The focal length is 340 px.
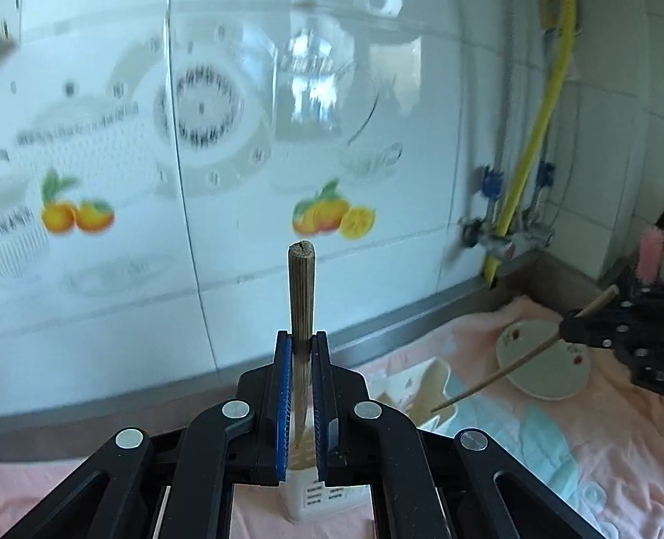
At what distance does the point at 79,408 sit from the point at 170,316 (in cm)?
16.2

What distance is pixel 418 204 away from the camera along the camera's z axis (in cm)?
40.2

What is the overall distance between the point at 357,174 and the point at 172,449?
1.022ft

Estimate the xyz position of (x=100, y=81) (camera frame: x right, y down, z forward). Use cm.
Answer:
(-16.7, -13.8, 18.1)

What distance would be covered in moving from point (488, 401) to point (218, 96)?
0.518 m

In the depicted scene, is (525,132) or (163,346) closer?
(163,346)

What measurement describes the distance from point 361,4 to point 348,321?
361 millimetres

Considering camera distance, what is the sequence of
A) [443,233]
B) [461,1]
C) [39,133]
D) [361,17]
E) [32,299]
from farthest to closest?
[443,233] → [461,1] → [361,17] → [32,299] → [39,133]

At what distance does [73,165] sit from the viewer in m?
0.198

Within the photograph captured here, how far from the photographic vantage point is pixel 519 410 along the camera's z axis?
0.434m

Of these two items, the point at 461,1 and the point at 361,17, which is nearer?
the point at 361,17

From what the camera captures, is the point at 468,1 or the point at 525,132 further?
the point at 525,132

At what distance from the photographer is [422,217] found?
41.8cm

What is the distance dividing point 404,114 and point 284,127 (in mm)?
139

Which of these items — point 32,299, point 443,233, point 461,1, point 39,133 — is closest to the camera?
point 39,133

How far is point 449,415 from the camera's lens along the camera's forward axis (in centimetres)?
32.7

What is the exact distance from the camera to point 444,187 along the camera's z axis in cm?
41.4

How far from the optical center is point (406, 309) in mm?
472

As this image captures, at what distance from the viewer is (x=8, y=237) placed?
0.186m

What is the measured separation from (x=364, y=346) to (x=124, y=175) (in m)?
0.334

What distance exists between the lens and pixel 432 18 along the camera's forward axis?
0.968ft

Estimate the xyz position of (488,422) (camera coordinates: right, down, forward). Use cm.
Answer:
(22.7, 21.9, 42.3)

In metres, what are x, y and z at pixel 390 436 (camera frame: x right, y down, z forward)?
(0.014, 0.037, 0.069)
